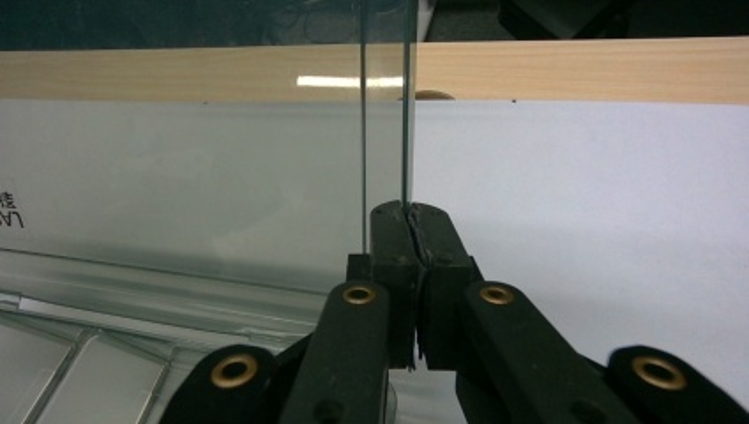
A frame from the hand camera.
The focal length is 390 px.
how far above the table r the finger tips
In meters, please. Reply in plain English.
The tips are 0.057m up.
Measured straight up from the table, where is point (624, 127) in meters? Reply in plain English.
Its height is 0.000m.
